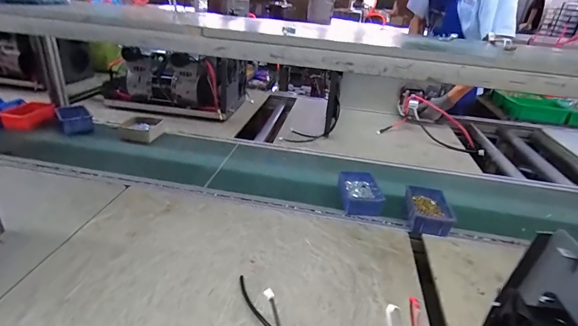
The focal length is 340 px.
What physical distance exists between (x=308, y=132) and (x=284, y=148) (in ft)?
0.64

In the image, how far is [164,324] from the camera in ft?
1.77

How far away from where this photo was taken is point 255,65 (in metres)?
2.20

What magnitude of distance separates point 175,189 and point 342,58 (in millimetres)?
533

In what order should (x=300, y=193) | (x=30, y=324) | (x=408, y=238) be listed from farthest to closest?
(x=300, y=193)
(x=408, y=238)
(x=30, y=324)

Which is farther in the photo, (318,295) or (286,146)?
(286,146)

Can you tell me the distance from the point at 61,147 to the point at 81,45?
0.89 meters

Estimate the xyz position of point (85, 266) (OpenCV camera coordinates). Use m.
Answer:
(-0.389, 0.196, 0.655)

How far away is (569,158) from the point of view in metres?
1.46

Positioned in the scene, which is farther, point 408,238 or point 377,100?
point 377,100

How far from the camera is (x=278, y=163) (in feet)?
3.48

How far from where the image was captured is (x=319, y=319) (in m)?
0.57

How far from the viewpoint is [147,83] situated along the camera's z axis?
55.09 inches

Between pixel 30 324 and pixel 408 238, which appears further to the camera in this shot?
pixel 408 238

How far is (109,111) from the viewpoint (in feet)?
4.52

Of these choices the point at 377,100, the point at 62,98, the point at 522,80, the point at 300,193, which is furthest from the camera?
the point at 377,100

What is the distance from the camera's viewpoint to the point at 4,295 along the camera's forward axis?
0.57 meters

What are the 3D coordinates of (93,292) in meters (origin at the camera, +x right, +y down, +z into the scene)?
(-0.332, 0.220, 0.581)

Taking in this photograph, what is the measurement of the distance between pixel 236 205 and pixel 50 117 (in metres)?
0.85

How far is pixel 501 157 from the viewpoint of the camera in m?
1.36

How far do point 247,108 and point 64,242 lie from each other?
3.203 ft

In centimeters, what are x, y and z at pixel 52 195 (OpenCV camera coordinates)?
(-58.5, 8.0, 84.9)

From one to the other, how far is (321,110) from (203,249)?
0.92 meters
